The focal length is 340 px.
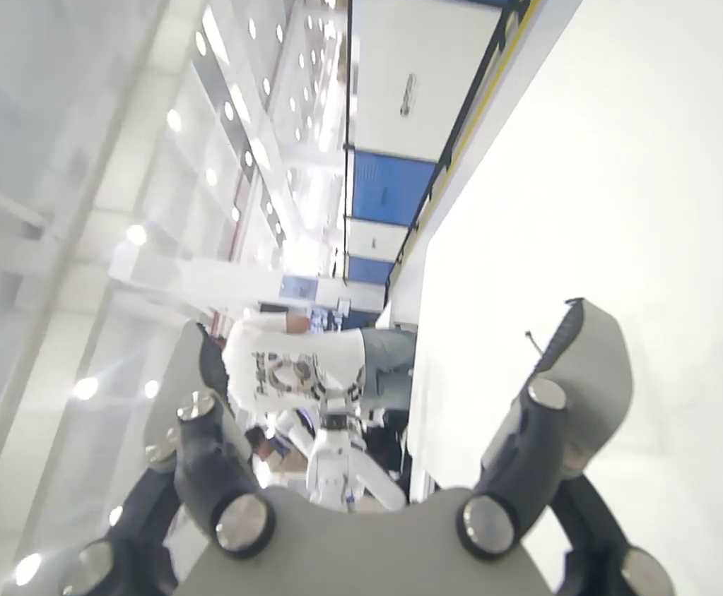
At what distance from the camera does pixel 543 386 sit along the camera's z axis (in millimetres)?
75

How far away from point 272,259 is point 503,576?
6.636 metres

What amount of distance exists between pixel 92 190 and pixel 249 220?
7.800 feet

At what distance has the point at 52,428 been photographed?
3258mm

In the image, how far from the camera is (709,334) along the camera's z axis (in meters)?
0.170

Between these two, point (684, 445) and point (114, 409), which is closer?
point (684, 445)

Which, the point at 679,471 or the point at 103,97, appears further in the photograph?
the point at 103,97

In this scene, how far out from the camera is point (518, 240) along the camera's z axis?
40.7 centimetres

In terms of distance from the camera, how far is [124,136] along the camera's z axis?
4306 mm

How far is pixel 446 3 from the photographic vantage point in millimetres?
1883

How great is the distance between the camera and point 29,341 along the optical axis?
339.2 cm

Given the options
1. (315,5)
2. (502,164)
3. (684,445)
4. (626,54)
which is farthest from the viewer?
(315,5)

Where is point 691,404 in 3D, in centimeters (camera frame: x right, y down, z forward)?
(19.2, 6.2, 17.2)

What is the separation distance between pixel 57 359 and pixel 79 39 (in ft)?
12.018

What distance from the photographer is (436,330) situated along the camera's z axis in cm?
72.9

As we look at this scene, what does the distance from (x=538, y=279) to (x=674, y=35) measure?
0.697 feet

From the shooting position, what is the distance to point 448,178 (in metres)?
2.968

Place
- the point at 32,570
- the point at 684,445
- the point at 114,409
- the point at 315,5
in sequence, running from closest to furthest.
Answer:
the point at 684,445, the point at 32,570, the point at 114,409, the point at 315,5

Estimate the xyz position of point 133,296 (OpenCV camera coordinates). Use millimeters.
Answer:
(-2985, -7, 4357)

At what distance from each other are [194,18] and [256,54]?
114.1 cm

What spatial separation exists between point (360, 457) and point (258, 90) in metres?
6.115

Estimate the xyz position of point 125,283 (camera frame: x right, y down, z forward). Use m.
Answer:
(-2.969, -0.177, 4.184)

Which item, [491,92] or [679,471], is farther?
[491,92]
